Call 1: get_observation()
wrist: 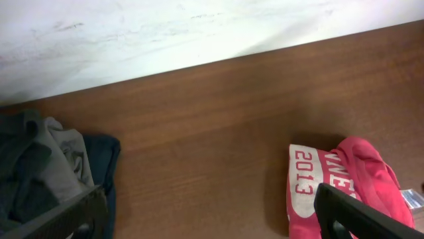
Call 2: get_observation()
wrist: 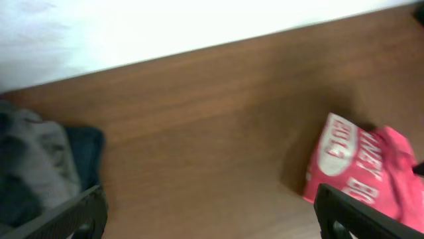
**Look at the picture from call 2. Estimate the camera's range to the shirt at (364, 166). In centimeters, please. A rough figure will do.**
37 centimeters.

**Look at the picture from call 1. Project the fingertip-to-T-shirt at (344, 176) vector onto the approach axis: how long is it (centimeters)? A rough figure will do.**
21 centimeters.

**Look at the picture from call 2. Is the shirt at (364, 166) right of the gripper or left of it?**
Right.

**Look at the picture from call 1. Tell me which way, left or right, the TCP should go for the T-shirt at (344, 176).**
Right.

